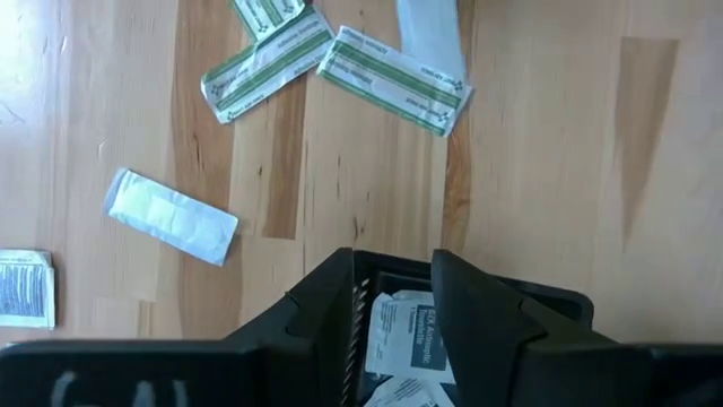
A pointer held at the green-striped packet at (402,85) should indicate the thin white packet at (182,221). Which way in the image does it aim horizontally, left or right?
left
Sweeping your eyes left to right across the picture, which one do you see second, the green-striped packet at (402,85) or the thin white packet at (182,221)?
the green-striped packet
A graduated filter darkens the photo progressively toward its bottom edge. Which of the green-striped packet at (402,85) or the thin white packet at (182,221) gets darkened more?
the thin white packet
